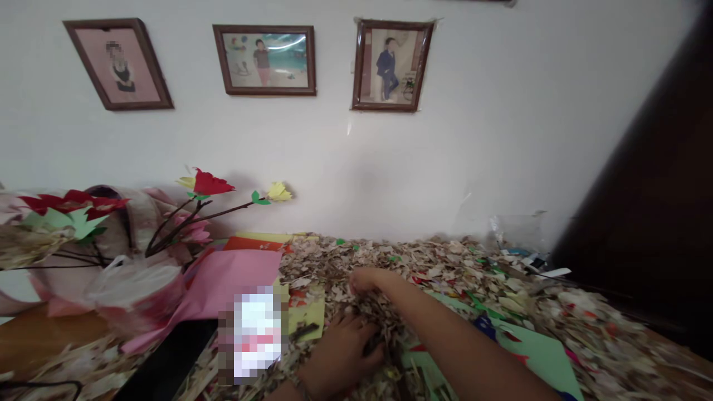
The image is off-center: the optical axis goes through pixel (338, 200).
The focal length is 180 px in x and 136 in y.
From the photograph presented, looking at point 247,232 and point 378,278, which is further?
point 247,232

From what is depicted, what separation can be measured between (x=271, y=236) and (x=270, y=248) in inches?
1.96

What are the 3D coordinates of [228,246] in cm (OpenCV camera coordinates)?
(-32.9, 18.3, 52.8)

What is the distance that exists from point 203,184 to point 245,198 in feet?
0.53

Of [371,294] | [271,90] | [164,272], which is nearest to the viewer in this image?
[164,272]

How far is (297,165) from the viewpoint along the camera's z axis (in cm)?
49.3

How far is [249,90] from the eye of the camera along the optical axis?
1.279ft

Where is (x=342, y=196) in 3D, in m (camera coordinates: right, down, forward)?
(0.013, -0.016, 0.536)

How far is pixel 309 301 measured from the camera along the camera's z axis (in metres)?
0.37

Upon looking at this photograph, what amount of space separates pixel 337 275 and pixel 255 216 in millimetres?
335

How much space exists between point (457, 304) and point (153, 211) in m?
0.70

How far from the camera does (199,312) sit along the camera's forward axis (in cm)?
34.7

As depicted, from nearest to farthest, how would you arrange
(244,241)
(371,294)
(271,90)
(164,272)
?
1. (164,272)
2. (371,294)
3. (271,90)
4. (244,241)

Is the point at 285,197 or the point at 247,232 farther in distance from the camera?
the point at 247,232

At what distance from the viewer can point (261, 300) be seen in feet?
1.32

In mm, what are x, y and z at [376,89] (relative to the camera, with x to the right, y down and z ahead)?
(86, -327, 394)

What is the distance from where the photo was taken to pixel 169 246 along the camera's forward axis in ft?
1.36

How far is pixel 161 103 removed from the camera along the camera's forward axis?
0.40 m

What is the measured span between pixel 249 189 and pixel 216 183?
0.470ft

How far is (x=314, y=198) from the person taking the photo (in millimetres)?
537

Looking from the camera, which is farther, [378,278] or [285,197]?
[285,197]

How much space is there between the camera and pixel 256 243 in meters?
0.53

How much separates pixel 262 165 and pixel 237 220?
246 millimetres
